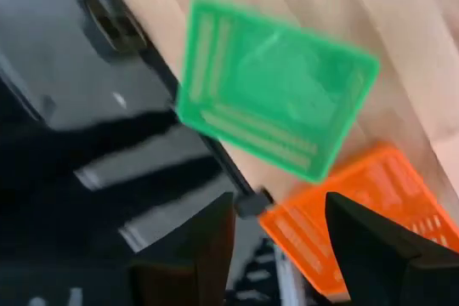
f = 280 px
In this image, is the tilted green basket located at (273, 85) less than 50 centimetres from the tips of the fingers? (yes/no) Yes
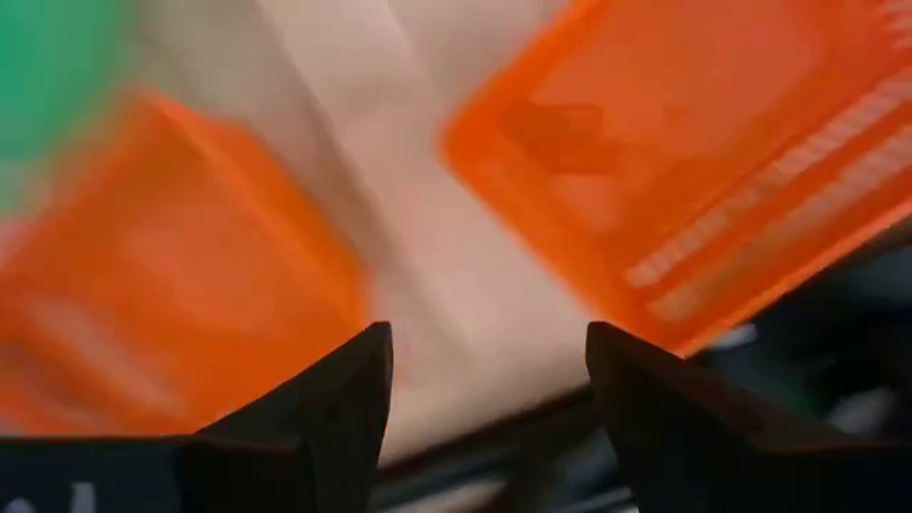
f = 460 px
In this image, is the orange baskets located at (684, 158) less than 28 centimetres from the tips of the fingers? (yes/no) Yes
